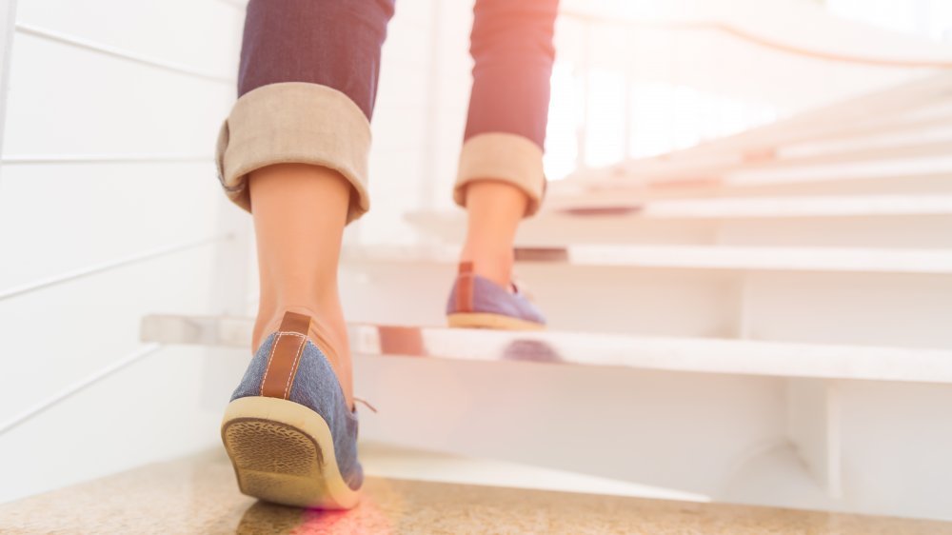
Depth to the spot at (x=535, y=92), please. No need to be exact. Answer: 39 inches
Depth estimate for the shoe rubber sole near (x=284, y=454), please. No need to be exact. Answer: 26 inches
Give me the depth of the blue fabric upper of shoe near (x=315, y=399). No need to be exact. Answer: 26 inches
If you measured from the camera, would the spot at (x=393, y=337) or the spot at (x=310, y=88) be closer? Answer: The spot at (x=310, y=88)
Please estimate how far the blue fabric upper of shoe near (x=315, y=399) lies from the spot at (x=393, y=337). No need to be exact. Answer: 12 inches
quick q: the blue canvas shoe near (x=292, y=425) under 30 inches from the cam? Answer: Yes
Depth estimate for the spot at (x=306, y=278), please. No need to be exact. Answer: 28 inches
Using depth, how far is the spot at (x=535, y=92) from the shoe rubber sole near (x=284, y=454)? No need to be exact. Answer: 21 inches
